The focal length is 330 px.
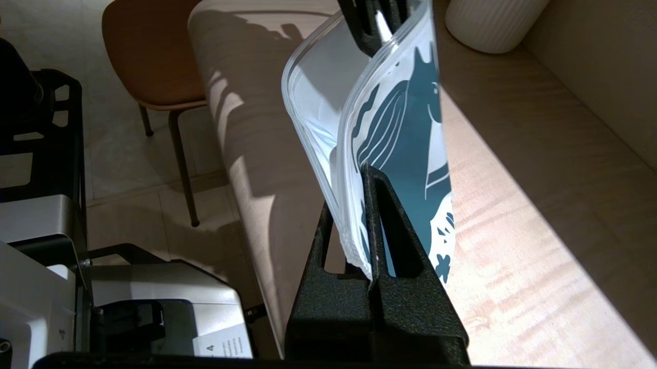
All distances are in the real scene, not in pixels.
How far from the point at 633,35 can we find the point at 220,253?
98.0cm

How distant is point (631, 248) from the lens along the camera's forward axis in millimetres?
252

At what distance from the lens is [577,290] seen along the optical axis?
225 mm

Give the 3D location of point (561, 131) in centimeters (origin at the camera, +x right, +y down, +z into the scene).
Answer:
(22.5, -5.0, 31.7)

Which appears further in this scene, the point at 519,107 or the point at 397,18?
the point at 519,107

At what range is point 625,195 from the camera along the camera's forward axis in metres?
0.283

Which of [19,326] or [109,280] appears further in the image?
[109,280]

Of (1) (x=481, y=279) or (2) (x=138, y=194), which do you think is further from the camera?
(2) (x=138, y=194)

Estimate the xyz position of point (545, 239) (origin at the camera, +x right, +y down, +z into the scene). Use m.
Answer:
(0.162, 0.042, 0.245)

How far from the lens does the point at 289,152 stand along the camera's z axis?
0.838ft

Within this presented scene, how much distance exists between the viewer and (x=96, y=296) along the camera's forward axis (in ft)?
2.105

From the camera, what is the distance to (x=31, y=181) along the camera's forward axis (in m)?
0.384

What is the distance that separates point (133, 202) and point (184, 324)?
1.883 ft

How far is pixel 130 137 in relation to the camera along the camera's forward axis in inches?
46.59

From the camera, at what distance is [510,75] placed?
0.356m

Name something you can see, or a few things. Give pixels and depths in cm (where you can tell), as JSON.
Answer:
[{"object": "bag", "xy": [405, 143]}, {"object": "white ribbed mug", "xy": [487, 23], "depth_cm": 34.1}]

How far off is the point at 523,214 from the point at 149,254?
0.745 metres

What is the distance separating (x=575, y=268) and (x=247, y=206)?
0.243 metres
